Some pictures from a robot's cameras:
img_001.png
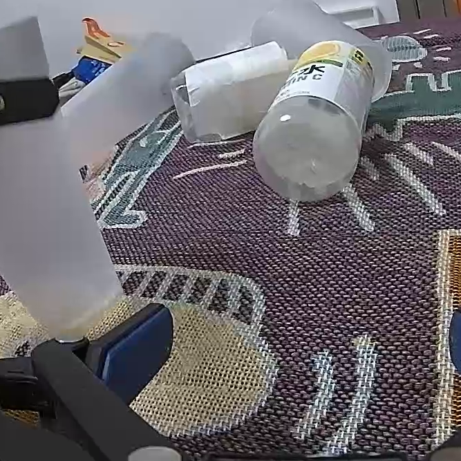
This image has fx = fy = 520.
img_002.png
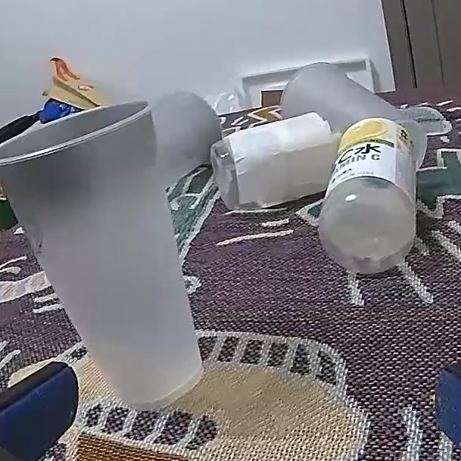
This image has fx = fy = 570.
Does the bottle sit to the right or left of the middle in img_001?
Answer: right
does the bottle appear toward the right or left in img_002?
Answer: right
